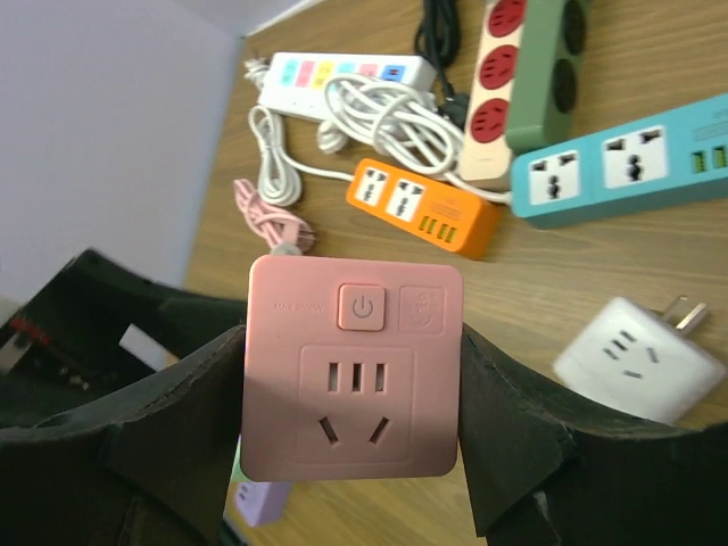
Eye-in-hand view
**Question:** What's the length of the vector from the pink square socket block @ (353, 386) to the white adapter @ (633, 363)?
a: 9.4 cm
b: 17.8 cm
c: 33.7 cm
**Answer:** b: 17.8 cm

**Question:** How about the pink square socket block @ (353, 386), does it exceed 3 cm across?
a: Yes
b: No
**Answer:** a: Yes

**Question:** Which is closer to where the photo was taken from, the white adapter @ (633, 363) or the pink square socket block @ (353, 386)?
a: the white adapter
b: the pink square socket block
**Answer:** b: the pink square socket block

